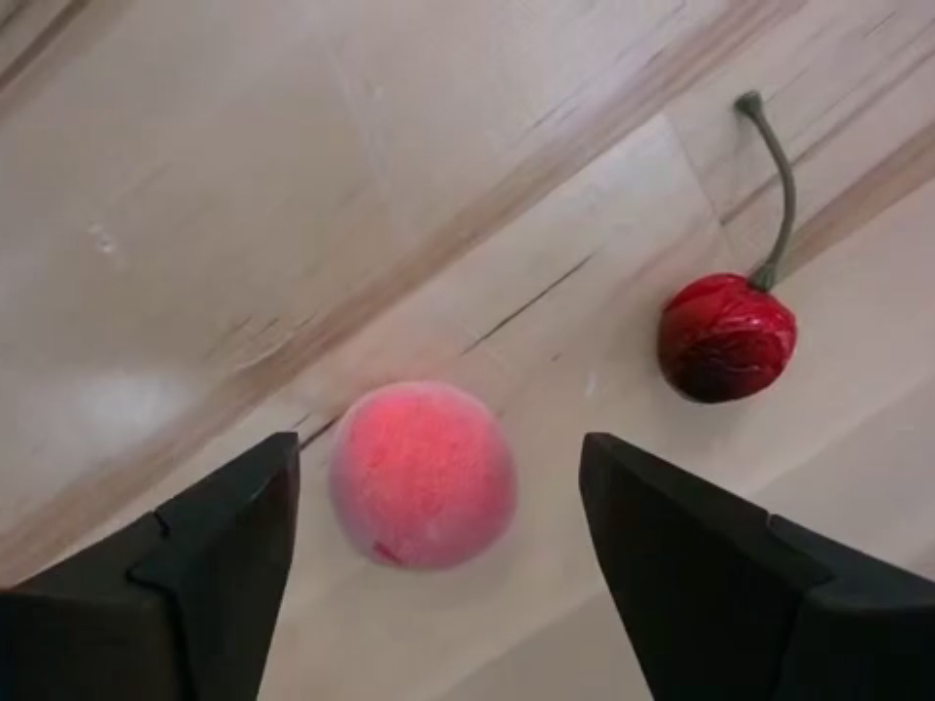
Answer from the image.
If paint floods the photo upward from the bottom, does the pink fuzzy ball @ x=423, y=478 stay clear of it longer than the red cherry @ x=727, y=335? -> no
If the robot exchanged the positions of the red cherry @ x=727, y=335 and the pink fuzzy ball @ x=423, y=478, would the red cherry @ x=727, y=335 appear on the right or left of the pink fuzzy ball @ x=423, y=478? -> left
To get the red cherry @ x=727, y=335 centred in the shot as soon as possible, should the camera turn right or left? -> right
